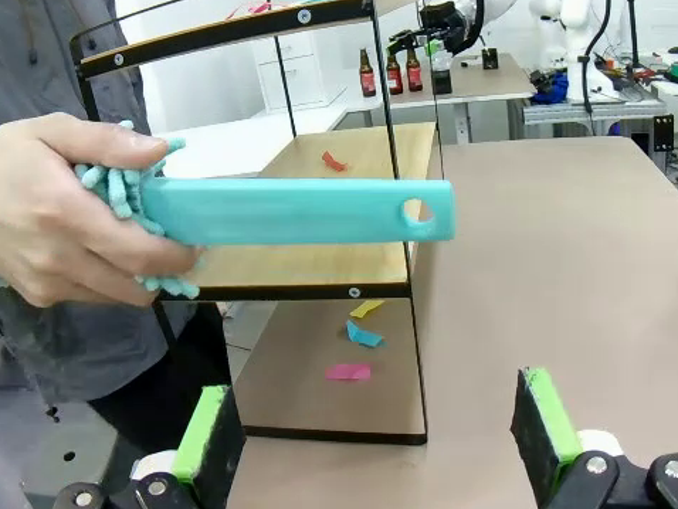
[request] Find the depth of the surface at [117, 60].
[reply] ~29.7 cm
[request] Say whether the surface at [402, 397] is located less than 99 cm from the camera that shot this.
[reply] Yes
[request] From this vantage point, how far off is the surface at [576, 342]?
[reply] ~47.3 cm
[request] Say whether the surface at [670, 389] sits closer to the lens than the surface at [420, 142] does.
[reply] Yes
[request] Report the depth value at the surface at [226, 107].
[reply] ~252.0 cm
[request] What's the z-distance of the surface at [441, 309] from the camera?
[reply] ~56.8 cm
